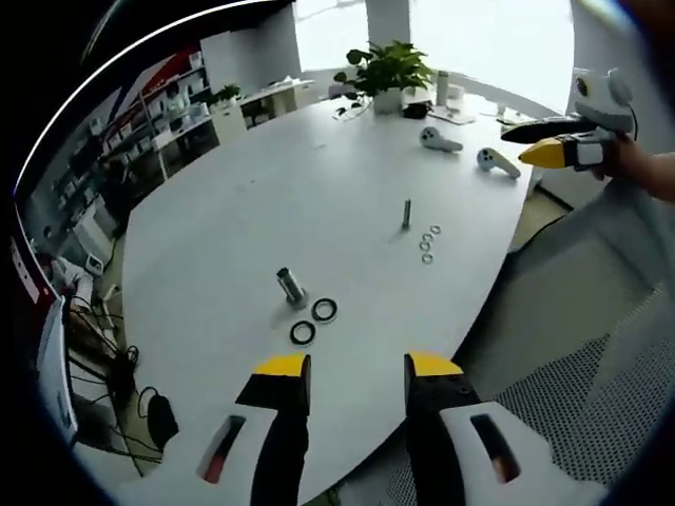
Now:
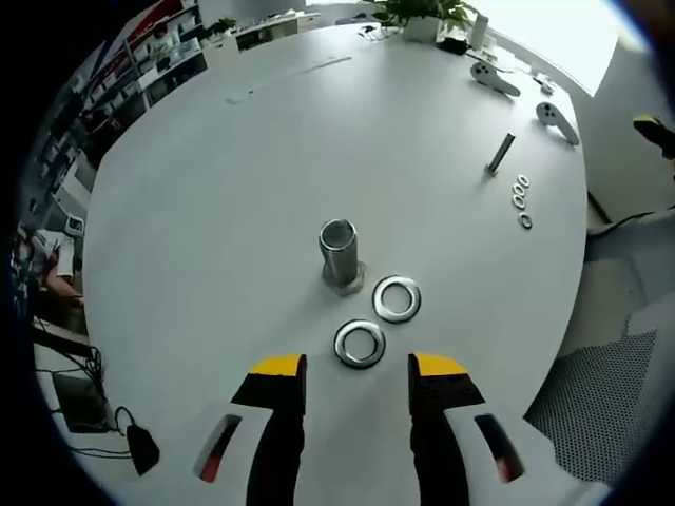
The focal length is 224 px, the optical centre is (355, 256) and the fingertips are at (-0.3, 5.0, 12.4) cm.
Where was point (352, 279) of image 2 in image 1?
[299, 299]
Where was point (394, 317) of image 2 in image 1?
[321, 321]
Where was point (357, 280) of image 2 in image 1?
[302, 301]
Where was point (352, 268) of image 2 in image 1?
[298, 293]
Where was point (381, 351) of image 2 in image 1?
[312, 339]
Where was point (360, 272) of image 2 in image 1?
[304, 296]
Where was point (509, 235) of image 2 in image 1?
[413, 271]
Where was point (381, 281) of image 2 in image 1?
[316, 301]
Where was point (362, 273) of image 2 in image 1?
[306, 296]
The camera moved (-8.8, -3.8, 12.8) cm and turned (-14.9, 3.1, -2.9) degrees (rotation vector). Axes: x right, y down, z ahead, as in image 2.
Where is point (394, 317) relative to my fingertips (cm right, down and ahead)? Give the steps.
In image 1: (321, 321)
Lens distortion: small
With the camera's turn undone = (321, 321) rotated by (14.9, -3.1, 2.9) degrees = (308, 259)
Disparity in x = 308 - 394 = -86 px
Pixels from centre = 308 - 355 = -47 px
Depth = (focal length · move right - pixels from centre · move ahead) / disparity = (224 · (-8.8) - (-47) · 12.8) / (-86) = (-1971.2 - (-601.6)) / (-86) = -1369.6 / (-86) = 15.9 cm
Right of the camera ≈ 2.9 cm
Down from the camera ≈ 4.5 cm
Offset = (right, down, depth) - fingertips = (2.9, 4.5, 15.9) - (-0.3, 5.0, 12.4) = (3.2, -0.5, 3.5) cm
Is that point where the fingertips would close? no
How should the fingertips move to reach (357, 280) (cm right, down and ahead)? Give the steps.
In image 1: (302, 301)
Lens distortion: small
With the camera's turn undone = (302, 301) rotated by (14.9, -3.1, 2.9) degrees = (289, 239)
Disparity in x = 289 - 357 = -68 px
Pixels from centre = 289 - 355 = -66 px
Depth = (focal length · move right - pixels from centre · move ahead) / disparity = (224 · (-8.8) - (-66) · 12.8) / (-68) = (-1971.2 - (-844.8)) / (-68) = -1126.4 / (-68) = 16.6 cm
Right of the camera = (x - centre x) · depth / focal length = (357 - 355) · 16.6 / 224 = 0.1 cm
Down from the camera = (y - centre y) · depth / focal length = (280 - 256) · 16.6 / 224 = 1.8 cm
Offset = (right, down, depth) - fingertips = (0.1, 1.8, 16.6) - (-0.3, 5.0, 12.4) = (0.4, -3.2, 4.2) cm
Is that point where the fingertips would close? no
